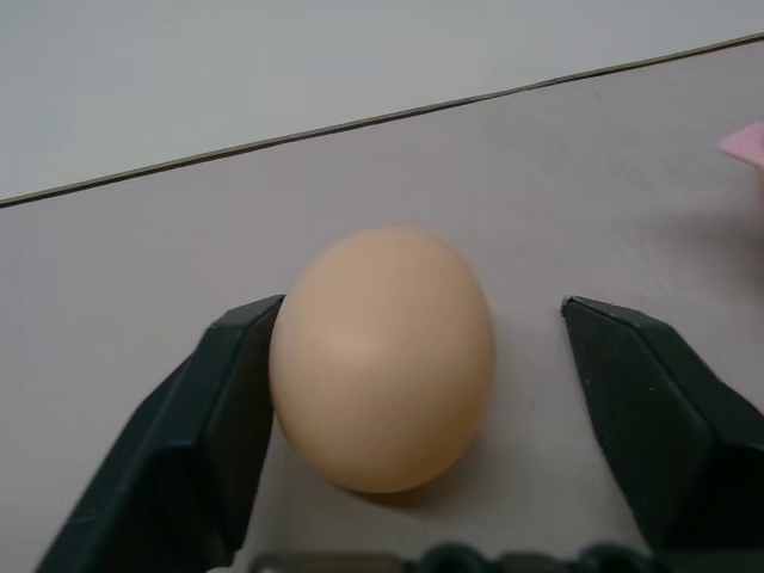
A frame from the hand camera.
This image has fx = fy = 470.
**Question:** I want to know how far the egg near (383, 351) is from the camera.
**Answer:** 6.4 centimeters

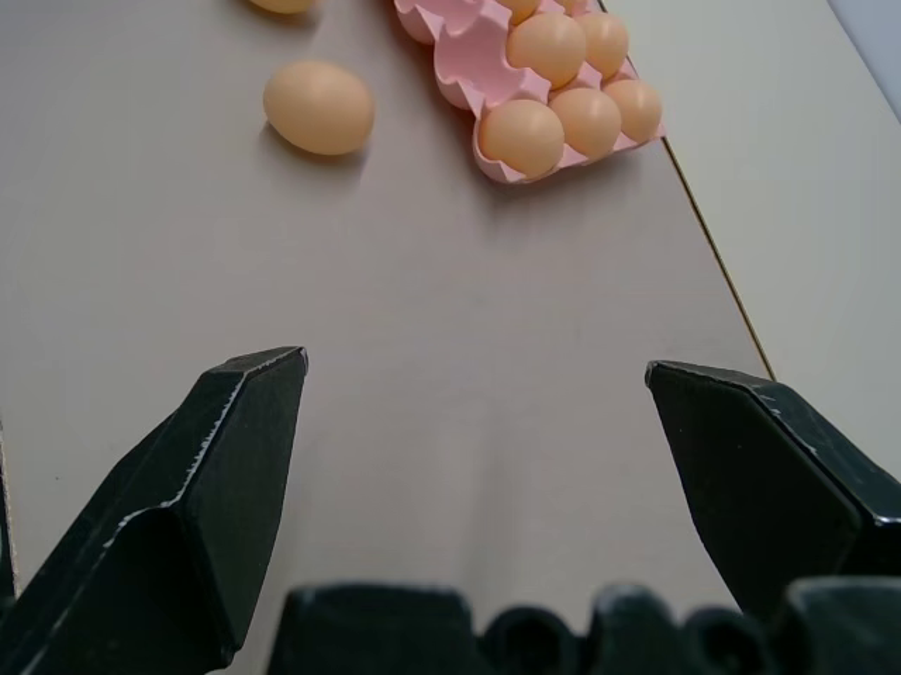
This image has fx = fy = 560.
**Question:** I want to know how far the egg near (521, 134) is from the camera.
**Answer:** 26.7 centimeters

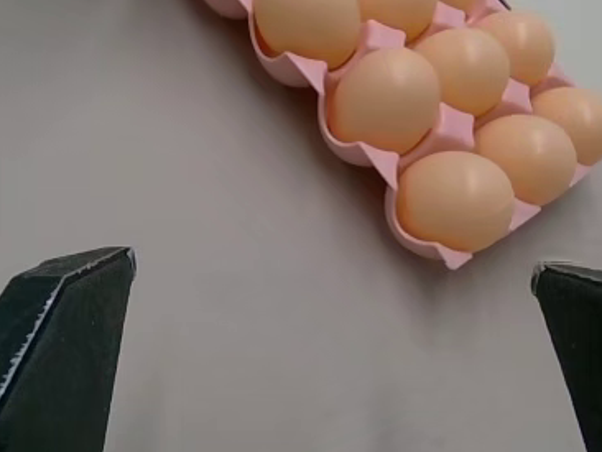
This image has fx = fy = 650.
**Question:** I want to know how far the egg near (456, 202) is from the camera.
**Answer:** 23.0 centimeters

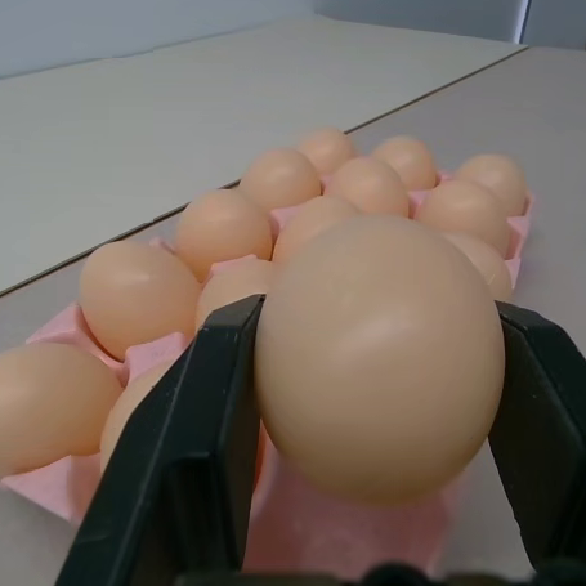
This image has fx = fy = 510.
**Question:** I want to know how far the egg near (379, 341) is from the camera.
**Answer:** 7.3 centimeters

